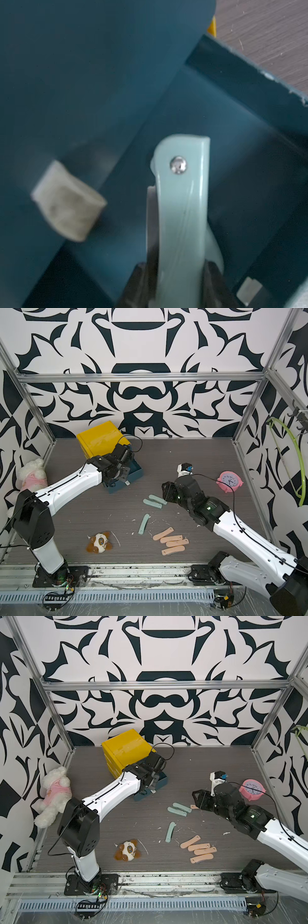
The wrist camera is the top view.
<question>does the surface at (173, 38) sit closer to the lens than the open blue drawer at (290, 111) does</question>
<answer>Yes</answer>
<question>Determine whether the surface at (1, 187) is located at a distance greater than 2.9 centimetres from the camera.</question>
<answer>Yes</answer>
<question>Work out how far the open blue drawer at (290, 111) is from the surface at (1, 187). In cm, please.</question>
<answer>Roughly 13.9 centimetres.</answer>
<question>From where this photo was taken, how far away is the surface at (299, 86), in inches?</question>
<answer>It's 8.4 inches away.</answer>
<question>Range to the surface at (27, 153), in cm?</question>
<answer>Estimated at 6.6 centimetres.</answer>
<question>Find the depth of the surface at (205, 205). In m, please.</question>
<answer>The surface at (205, 205) sits about 0.067 metres away.</answer>
